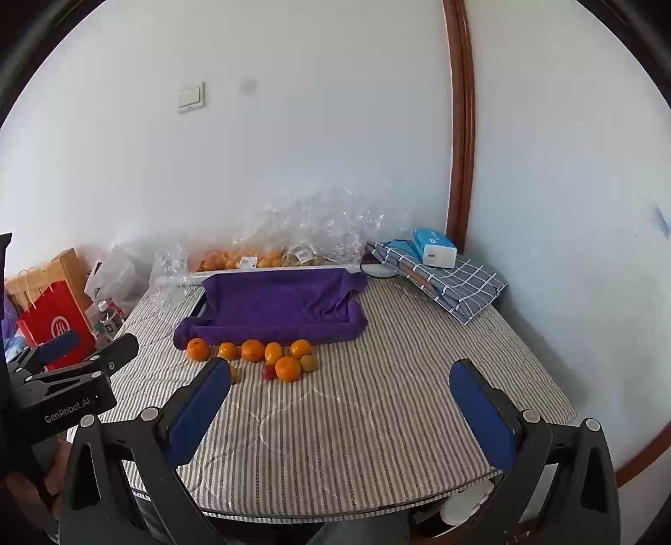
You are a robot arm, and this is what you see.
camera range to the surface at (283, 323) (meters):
0.49
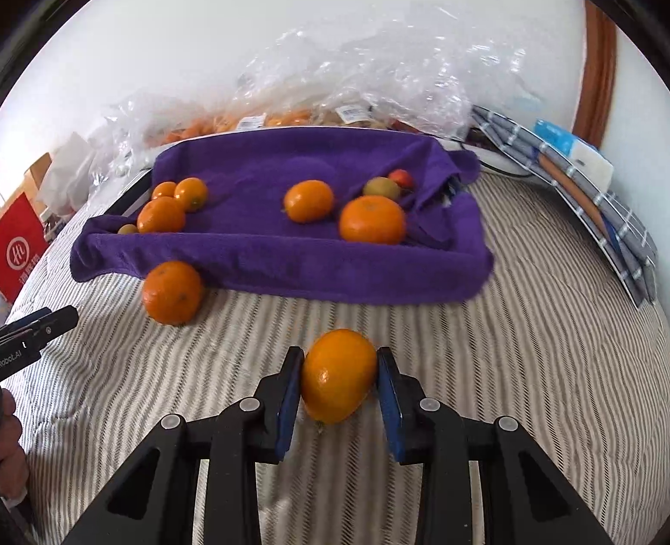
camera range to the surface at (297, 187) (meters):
0.19
